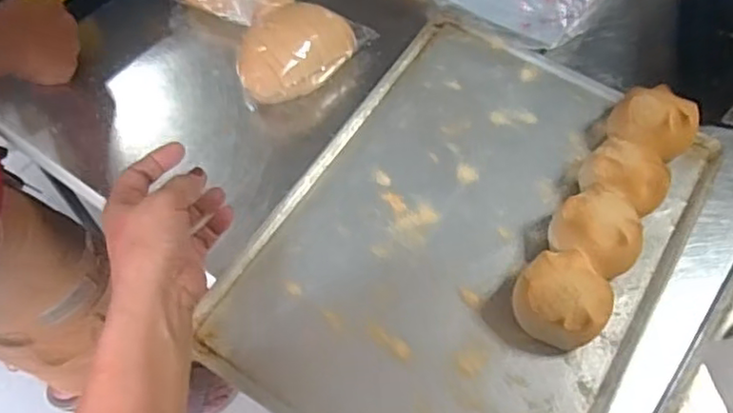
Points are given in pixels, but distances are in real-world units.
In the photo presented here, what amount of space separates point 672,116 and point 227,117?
0.432 metres

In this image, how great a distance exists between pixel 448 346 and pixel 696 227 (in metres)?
0.260

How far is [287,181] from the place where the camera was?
0.621 meters

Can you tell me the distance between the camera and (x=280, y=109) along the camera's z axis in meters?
0.665

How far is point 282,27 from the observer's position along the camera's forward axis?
626mm

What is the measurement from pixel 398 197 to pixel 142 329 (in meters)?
0.298

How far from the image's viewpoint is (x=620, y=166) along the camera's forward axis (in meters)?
0.560

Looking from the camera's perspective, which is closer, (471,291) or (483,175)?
(471,291)

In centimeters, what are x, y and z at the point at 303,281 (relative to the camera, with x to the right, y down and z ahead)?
(-5.6, 6.6, 56.4)

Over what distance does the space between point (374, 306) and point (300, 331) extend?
68 mm

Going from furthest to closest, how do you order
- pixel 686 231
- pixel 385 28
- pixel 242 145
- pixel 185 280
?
pixel 385 28 > pixel 242 145 > pixel 686 231 > pixel 185 280

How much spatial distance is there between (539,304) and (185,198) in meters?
0.283

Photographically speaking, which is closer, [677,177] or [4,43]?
[4,43]

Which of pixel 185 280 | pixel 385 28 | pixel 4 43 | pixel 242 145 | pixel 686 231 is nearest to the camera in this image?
pixel 185 280

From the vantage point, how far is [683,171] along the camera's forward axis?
611mm

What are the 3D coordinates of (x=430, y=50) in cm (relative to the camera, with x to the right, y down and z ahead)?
(6.8, -16.5, 67.6)

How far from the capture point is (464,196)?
0.605 metres

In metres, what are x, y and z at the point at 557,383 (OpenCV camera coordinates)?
(0.156, 0.145, 0.520)

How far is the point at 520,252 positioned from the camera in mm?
575

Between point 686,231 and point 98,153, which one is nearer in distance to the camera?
point 686,231

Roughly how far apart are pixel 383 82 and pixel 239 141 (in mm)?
160

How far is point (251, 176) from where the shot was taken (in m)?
0.618

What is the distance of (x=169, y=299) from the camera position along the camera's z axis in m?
0.382
